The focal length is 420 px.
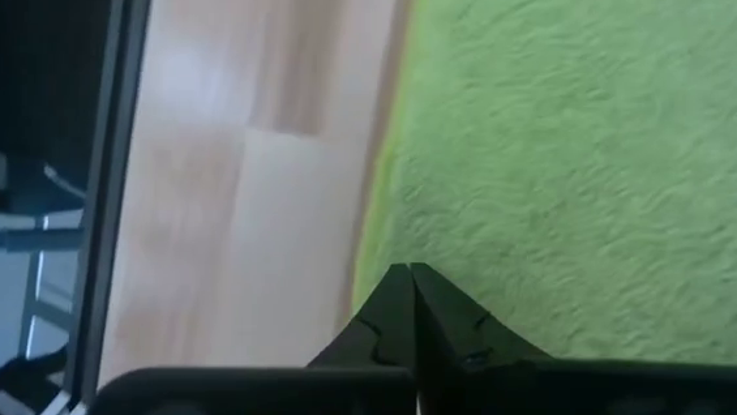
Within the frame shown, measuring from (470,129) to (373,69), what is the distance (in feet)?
0.108

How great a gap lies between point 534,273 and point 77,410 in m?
0.184

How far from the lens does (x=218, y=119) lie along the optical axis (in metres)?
0.142

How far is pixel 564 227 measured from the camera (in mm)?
100

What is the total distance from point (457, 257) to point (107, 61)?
0.152m

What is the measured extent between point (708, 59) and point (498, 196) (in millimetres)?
51

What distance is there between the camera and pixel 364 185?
0.121 metres

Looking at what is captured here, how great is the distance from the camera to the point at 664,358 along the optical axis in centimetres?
9.2

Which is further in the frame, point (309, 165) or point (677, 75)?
point (309, 165)

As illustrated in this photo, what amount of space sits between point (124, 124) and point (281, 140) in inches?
2.83

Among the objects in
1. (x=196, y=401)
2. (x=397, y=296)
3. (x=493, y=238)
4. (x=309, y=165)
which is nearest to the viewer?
(x=196, y=401)

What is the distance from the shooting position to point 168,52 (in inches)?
5.96

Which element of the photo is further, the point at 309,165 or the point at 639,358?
the point at 309,165

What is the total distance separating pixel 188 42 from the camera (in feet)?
0.485

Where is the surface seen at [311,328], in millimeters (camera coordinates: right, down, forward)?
(-17, 36, 128)

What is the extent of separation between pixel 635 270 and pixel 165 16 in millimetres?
168

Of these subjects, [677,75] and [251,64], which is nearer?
[677,75]

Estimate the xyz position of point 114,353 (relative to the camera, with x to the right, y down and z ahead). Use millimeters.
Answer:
(-99, 57, 163)

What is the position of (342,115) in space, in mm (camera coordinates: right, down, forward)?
(-8, -27, 123)

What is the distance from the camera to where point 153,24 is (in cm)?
15.5

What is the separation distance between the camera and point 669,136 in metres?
0.092

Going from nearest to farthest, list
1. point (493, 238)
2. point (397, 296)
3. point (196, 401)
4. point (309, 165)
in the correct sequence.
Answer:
point (196, 401) → point (397, 296) → point (493, 238) → point (309, 165)

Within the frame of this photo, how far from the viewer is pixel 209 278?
0.143 metres
